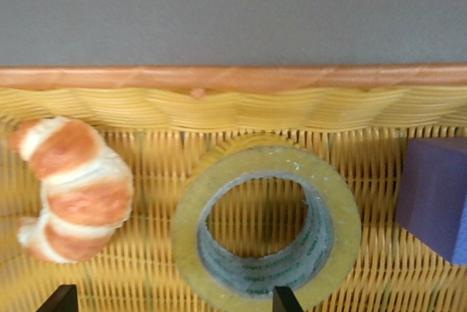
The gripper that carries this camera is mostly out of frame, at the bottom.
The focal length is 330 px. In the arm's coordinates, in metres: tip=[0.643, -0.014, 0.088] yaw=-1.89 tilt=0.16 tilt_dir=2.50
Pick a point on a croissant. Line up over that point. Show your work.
Croissant: at (75, 189)
Spot straight below the gripper: (181, 270)
Gap right in the image ≈ -0.060 m
Gap up in the image ≈ 0.050 m
Image right, in the arm's axes = (cos(yaw), sin(yaw)) = (cos(-1.89), sin(-1.89)) = (-0.314, -0.949)
Image up, in the arm's axes = (-sin(yaw), cos(yaw)) = (0.949, -0.314)
Move = gap right × image right + gap up × image up = -0.060 × (-0.314, -0.949) + 0.050 × (0.949, -0.314) = (0.066, 0.041) m
Goal = tip + move = (0.643, -0.014) + (0.066, 0.041) = (0.709, 0.027) m
Length of the move = √(0.066² + 0.041²) = 0.078 m
Lined up before moving (within 0.02 m)? 0.078 ≥ 0.02, so no
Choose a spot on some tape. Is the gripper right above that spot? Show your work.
Tape: at (266, 225)
Spot straight below the gripper: (181, 270)
Gap right in the image ≈ 0.058 m
Gap up in the image ≈ 0.009 m
Image right, in the arm's axes = (cos(yaw), sin(yaw)) = (cos(-1.89), sin(-1.89)) = (-0.314, -0.949)
Image up, in the arm's axes = (-sin(yaw), cos(yaw)) = (0.949, -0.314)
Move = gap right × image right + gap up × image up = 0.058 × (-0.314, -0.949) + 0.009 × (0.949, -0.314) = (-0.010, -0.058) m
Goal = tip + move = (0.643, -0.014) + (-0.010, -0.058) = (0.633, -0.072) m
Length of the move = √((-0.010)² + (-0.058)²) = 0.059 m
Lined up (within 0.02 m)? 0.059 ≥ 0.02, so no
